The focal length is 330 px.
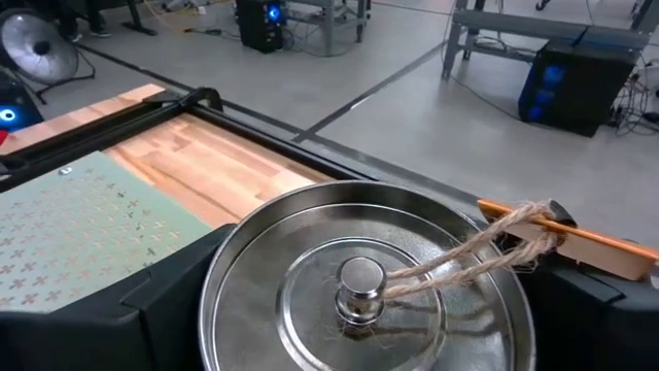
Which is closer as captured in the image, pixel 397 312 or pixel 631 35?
pixel 397 312

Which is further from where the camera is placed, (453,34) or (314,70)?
(314,70)

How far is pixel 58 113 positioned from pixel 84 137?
7.969 feet

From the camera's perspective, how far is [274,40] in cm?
341.9

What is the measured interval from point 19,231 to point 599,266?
0.978 ft

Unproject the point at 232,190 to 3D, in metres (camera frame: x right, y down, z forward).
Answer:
(-0.135, 0.008, 0.475)

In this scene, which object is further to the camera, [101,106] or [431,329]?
[101,106]

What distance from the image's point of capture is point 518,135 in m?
2.129

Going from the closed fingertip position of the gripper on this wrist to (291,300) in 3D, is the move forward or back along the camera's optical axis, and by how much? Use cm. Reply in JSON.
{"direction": "back", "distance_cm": 1.8}

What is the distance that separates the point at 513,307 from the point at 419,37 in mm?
4126

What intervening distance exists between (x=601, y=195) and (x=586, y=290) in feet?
6.921

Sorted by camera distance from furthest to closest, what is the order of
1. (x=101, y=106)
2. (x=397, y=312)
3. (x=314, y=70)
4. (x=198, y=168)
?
(x=314, y=70), (x=101, y=106), (x=198, y=168), (x=397, y=312)

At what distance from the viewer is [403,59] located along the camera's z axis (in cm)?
319.9

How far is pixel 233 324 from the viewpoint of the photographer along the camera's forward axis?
85 millimetres

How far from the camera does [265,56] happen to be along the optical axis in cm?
327.4

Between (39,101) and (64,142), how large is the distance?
271.4 centimetres

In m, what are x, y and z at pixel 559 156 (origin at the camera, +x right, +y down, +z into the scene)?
(1.361, -0.166, 1.949)

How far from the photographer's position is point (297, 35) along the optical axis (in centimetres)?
357.4

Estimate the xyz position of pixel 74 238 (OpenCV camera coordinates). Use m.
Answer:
(-0.164, 0.035, 0.215)

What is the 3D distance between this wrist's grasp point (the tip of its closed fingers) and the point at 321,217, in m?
0.015

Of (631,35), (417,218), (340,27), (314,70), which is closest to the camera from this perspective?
(417,218)

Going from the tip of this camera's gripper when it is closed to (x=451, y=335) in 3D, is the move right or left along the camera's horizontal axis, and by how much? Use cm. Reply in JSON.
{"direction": "right", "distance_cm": 2.1}

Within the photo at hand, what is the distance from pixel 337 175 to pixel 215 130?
25.4cm

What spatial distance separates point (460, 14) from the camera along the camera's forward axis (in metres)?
2.513

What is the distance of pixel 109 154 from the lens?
538 millimetres

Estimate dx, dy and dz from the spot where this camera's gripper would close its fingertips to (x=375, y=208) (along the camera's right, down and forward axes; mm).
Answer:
(6, -10, 7)

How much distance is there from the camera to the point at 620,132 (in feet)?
7.074
